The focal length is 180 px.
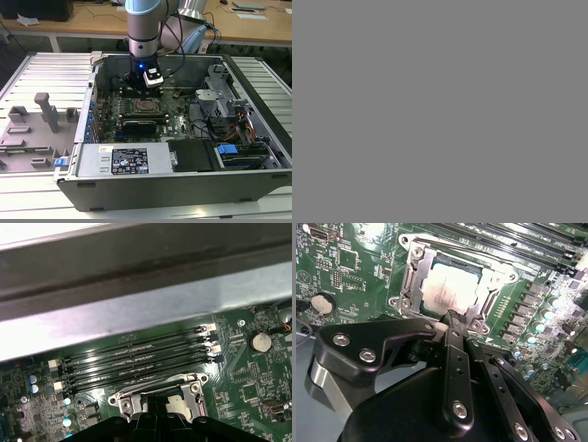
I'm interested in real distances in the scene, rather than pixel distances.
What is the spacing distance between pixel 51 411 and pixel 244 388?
19.6 centimetres

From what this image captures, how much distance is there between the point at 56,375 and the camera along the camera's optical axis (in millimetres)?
160

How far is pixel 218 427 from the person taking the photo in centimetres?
9.5

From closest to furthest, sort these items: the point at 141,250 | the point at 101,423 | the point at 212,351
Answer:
1. the point at 141,250
2. the point at 101,423
3. the point at 212,351

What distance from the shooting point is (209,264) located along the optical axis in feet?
0.112

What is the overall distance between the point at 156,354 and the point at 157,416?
70 millimetres

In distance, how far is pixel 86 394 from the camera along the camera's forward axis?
0.177 m

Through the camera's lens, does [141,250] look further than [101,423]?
No

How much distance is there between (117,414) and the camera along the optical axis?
6.99 inches

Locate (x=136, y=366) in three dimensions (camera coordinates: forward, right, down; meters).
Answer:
(0.179, -0.009, 0.031)

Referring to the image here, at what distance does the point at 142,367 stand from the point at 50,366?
0.083m

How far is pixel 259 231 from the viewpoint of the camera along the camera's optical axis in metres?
0.033

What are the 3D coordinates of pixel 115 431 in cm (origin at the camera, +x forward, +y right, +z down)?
(9.2, -1.5, 5.0)

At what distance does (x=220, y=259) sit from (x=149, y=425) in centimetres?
9.0

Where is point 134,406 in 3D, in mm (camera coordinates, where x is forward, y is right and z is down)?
(173, -10, 69)

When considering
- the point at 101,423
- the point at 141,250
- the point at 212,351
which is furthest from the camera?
the point at 212,351

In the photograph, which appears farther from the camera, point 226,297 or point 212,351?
point 212,351

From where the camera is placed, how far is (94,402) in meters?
0.177

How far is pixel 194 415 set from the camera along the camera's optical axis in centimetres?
17.4

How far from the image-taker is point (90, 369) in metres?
0.176

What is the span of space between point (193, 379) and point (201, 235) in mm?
165

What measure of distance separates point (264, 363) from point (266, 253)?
0.621ft
